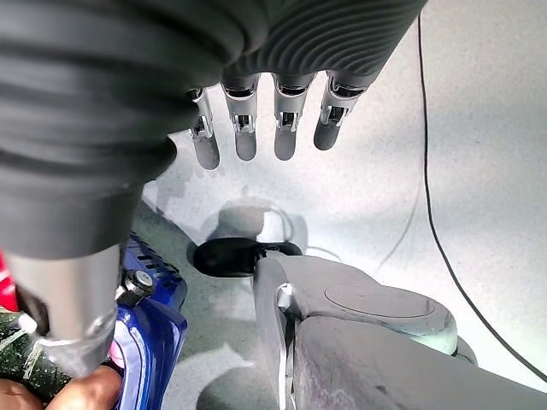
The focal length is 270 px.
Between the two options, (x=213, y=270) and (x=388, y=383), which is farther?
(x=213, y=270)

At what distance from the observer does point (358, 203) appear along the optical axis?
22.26 inches

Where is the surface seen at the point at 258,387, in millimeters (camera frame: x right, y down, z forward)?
(-1, 348, 550)

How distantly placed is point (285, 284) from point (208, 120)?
0.127 metres

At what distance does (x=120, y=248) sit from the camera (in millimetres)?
67

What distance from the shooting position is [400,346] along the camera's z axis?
0.345ft

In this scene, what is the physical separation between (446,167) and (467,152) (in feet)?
0.184

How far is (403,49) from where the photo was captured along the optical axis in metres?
0.566

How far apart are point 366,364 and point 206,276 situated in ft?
1.540

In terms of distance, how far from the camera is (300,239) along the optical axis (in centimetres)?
55.7

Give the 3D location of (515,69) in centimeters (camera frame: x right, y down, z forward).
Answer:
(56.7, -32.4, 58.4)

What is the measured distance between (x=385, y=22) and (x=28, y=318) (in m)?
0.110

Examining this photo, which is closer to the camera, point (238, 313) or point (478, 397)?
point (478, 397)

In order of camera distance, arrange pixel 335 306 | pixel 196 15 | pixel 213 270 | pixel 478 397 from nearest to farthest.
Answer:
1. pixel 196 15
2. pixel 478 397
3. pixel 335 306
4. pixel 213 270

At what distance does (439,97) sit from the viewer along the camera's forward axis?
0.573 metres

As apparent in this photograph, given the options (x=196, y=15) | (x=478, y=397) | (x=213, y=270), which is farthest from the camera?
(x=213, y=270)

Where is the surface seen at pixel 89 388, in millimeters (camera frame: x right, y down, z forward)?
(-188, 191, 299)

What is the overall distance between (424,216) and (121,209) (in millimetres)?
636

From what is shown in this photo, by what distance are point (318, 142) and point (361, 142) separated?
442mm

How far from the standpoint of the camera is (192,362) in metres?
0.538

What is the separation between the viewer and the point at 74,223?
5.1 cm

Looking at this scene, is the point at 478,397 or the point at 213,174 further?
the point at 213,174

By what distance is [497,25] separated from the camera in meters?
0.586
